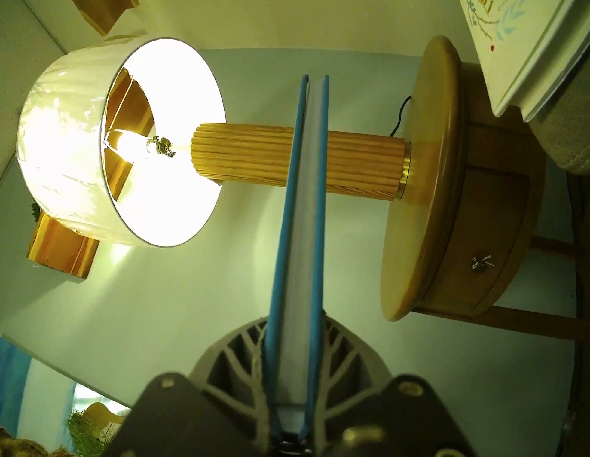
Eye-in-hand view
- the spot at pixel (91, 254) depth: 97.9 centimetres
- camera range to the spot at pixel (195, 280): 89.9 centimetres
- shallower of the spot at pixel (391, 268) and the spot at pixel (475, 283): The spot at pixel (475, 283)
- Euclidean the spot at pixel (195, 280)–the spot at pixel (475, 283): 77.4 centimetres
